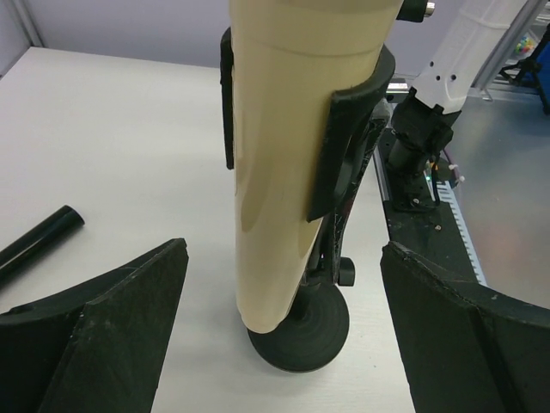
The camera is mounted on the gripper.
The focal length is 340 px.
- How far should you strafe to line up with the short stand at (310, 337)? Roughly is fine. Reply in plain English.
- The lateral offset of the short stand at (310, 337) from the gripper fingertips is 0.03 metres to the right.
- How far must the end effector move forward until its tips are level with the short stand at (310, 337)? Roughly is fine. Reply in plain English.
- Depth-wise, along the approach, the short stand at (310, 337) lies in front of the fingers by 0.05 metres.
